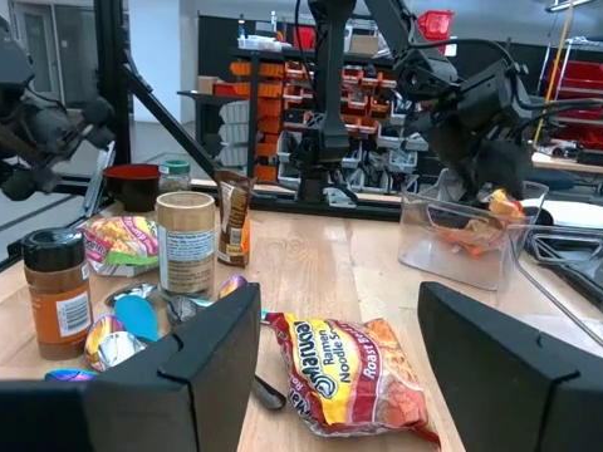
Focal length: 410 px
> What side-to-side motion aligns the claw with the packet located at [235, 186]? I need it in inches. Positive means right.
-3.5
> Forward gap along the gripper's pointing direction between gripper tips and the packet located at [235, 186]? I need it in inches.
15.3
